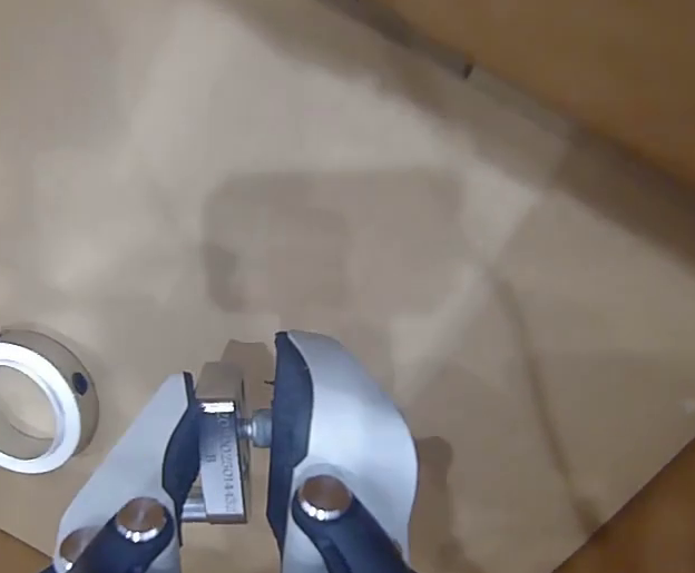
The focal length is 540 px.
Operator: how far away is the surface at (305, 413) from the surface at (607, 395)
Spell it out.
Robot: ten centimetres
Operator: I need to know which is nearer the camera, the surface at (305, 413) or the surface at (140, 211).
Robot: the surface at (305, 413)
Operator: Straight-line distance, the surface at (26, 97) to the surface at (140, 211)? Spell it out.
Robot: five centimetres
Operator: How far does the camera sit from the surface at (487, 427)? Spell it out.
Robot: sixteen centimetres
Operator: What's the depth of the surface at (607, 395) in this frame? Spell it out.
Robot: sixteen centimetres
